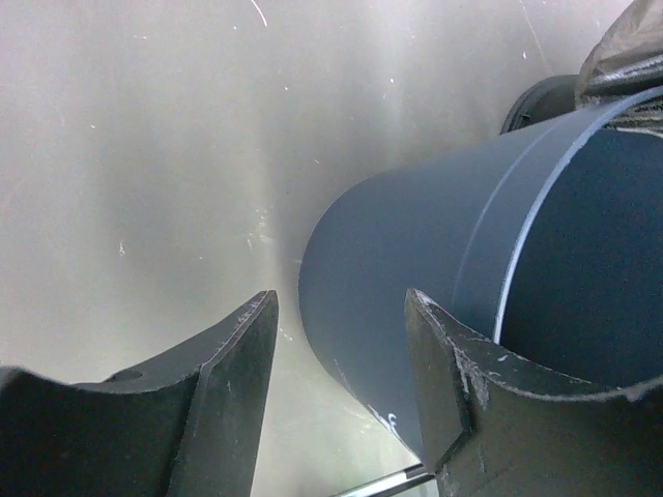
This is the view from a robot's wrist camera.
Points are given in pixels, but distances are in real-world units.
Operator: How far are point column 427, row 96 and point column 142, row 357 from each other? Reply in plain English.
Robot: The estimated distance from point column 142, row 357 to point column 427, row 96 is 350 mm.
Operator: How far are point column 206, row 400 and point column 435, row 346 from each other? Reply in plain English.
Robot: The estimated distance from point column 435, row 346 to point column 206, row 400 is 57 mm.
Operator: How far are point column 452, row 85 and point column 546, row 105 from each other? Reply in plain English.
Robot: The estimated distance from point column 546, row 105 to point column 452, row 85 is 104 mm.
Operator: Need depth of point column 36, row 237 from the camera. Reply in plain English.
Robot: Point column 36, row 237 appears at a camera distance of 295 mm.
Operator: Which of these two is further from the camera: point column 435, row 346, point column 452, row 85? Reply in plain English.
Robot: Comparing point column 452, row 85 and point column 435, row 346, the more distant object is point column 452, row 85.
